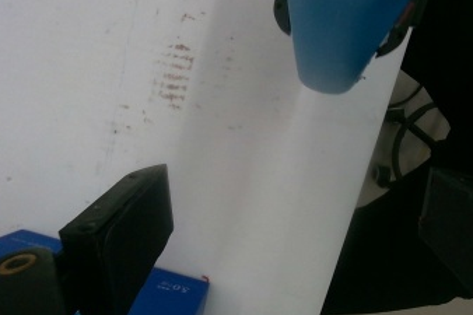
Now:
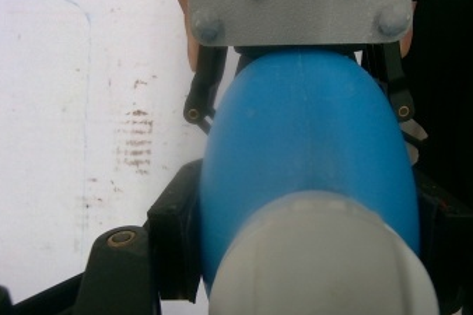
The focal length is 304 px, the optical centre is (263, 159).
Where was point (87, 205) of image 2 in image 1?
[115, 130]
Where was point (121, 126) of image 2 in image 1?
[161, 58]
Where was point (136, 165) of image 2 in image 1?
[170, 99]
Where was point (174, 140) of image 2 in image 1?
[212, 81]
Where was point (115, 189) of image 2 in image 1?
[145, 119]
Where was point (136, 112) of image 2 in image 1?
[179, 46]
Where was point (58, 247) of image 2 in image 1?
[80, 167]
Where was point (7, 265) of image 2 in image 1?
[29, 176]
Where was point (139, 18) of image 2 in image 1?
out of view
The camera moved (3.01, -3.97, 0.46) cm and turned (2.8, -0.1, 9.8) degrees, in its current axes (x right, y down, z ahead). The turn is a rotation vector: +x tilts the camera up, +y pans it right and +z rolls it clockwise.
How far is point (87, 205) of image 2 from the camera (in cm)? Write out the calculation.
Same point in image 1: (115, 130)
Lens distortion: small
Corrected for the turn = (115, 130) rotated by (-2.8, 0.1, -9.8) degrees = (114, 170)
Disparity in y = 170 - 205 = -35 px
Pixels from centre = 170 - 159 = 11 px
Depth = (focal length * move down - pixels from centre * move ahead) / disparity = (304 * (-3.97) - 11 * 0.46) / (-35) = (-1206.88 - 5.06) / (-35) = -1211.94 / (-35) = 34.6 cm
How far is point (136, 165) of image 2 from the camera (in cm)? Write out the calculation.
Same point in image 1: (170, 99)
Lens distortion: small
Corrected for the turn = (170, 99) rotated by (-2.8, 0.1, -9.8) degrees = (164, 131)
Disparity in y = 131 - 165 = -34 px
Pixels from centre = 131 - 159 = -28 px
Depth = (focal length * move down - pixels from centre * move ahead) / disparity = (304 * (-3.97) - (-28) * 0.46) / (-34) = (-1206.88 - (-12.88)) / (-34) = -1194 / (-34) = 35.1 cm
